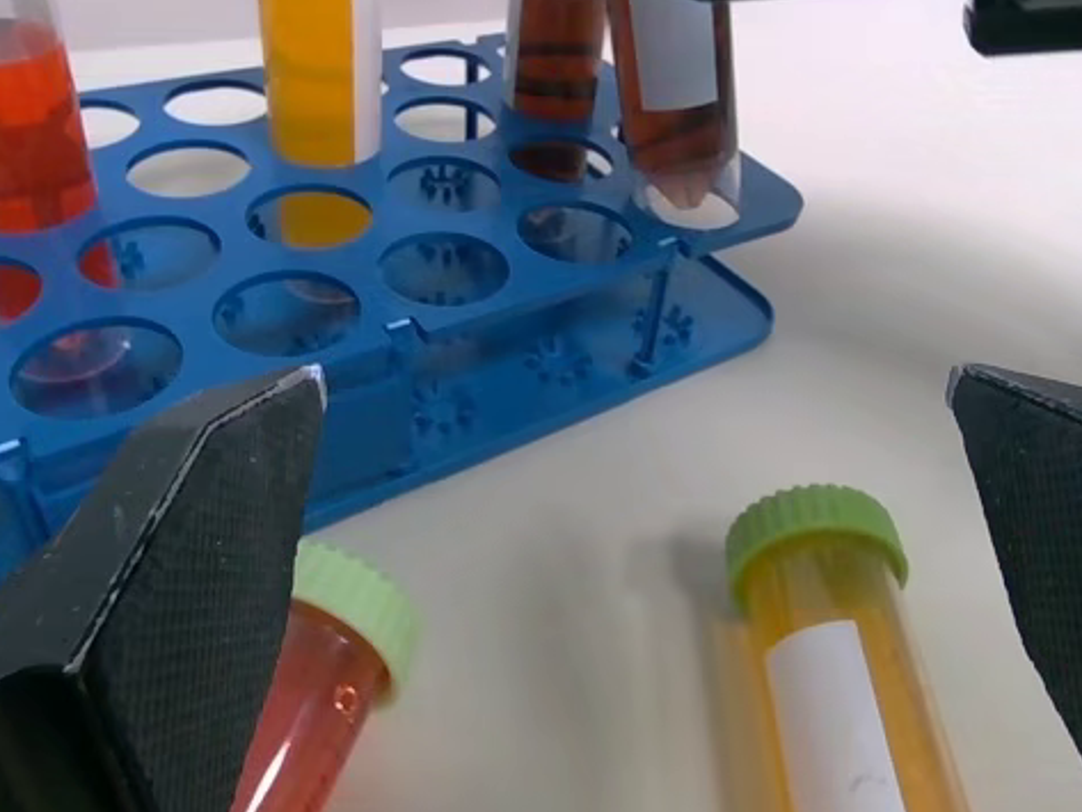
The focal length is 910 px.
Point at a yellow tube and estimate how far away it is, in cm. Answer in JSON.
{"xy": [817, 561], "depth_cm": 17.0}
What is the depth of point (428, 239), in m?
0.213
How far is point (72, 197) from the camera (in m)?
0.201
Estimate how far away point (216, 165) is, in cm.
25.0
